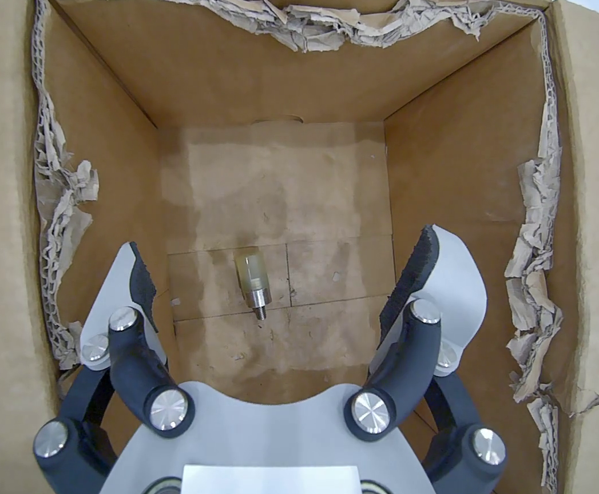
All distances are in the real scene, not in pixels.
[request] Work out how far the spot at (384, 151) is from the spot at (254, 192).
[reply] about 14.7 inches
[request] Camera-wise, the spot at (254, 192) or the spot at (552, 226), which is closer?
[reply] the spot at (552, 226)
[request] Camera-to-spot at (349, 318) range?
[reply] about 30.0 inches
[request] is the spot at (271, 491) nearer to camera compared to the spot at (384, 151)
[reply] yes
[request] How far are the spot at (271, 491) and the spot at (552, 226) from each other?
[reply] about 18.7 inches
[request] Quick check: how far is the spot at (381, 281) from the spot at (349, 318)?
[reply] about 5.2 inches
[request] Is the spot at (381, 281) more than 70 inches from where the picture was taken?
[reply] no
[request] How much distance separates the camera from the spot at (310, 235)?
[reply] about 28.4 inches
